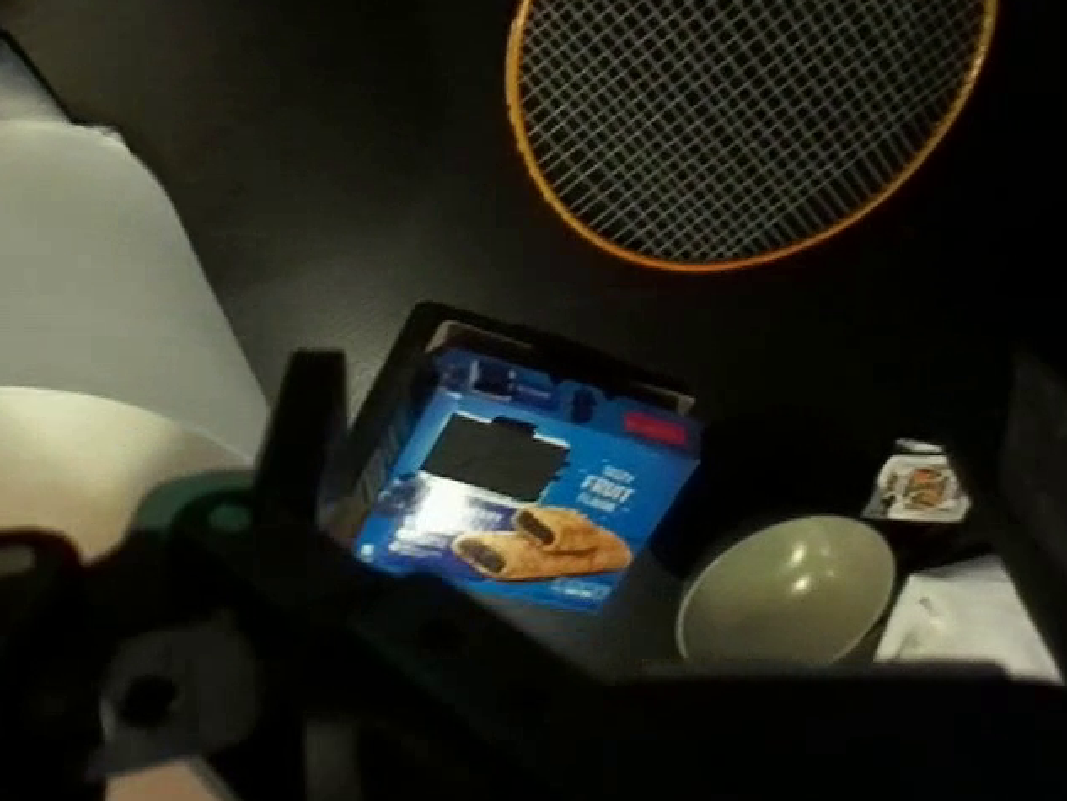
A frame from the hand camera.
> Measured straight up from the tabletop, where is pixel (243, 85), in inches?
0.0
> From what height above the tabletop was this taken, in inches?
24.8
